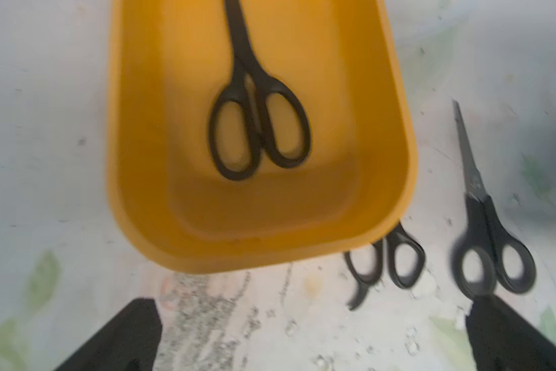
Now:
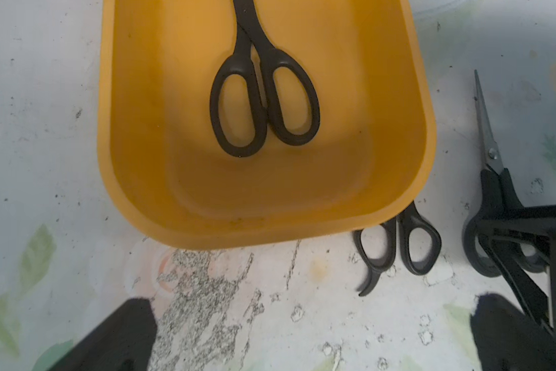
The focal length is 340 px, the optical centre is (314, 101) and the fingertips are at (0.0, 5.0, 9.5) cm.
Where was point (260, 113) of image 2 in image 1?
[255, 138]
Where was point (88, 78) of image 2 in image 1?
[92, 108]
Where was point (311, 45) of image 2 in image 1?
[302, 72]
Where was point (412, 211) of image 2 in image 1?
[398, 229]
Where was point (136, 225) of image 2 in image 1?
[139, 249]
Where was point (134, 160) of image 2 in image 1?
[137, 186]
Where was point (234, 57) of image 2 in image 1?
[231, 86]
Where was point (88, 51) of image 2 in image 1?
[92, 81]
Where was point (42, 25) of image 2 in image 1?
[46, 56]
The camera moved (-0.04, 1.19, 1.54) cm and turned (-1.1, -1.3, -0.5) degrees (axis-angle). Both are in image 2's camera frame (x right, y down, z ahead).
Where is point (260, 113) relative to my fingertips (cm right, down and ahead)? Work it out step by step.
Same point in image 1: (255, 138)
Lens distortion: small, but non-square pixels can throw off triangulation
Depth by eye ≈ 22.3 cm
Right of the camera = (x - centre x) * depth / focal length = (260 - 314) * 22.3 / 340 = -3.5 cm
Down from the camera = (y - centre y) * depth / focal length = (113 - 101) * 22.3 / 340 = 0.8 cm
From the fingertips = (right, down, depth) - fingertips = (-3.5, 0.8, 22.3) - (0.0, 5.0, 9.5) = (-3.5, -4.2, 12.8) cm
Between the fingers? no
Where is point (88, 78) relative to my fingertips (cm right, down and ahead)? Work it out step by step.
Same point in image 1: (92, 108)
Lens distortion: small, but non-square pixels can throw off triangulation
Depth by eye ≈ 22.1 cm
Right of the camera = (x - centre x) * depth / focal length = (88 - 314) * 22.1 / 340 = -14.7 cm
Down from the camera = (y - centre y) * depth / focal length = (78 - 101) * 22.1 / 340 = -1.5 cm
From the fingertips = (right, down, depth) - fingertips = (-14.7, -1.5, 22.1) - (0.0, 5.0, 9.5) = (-14.7, -6.5, 12.6) cm
Between the fingers? no
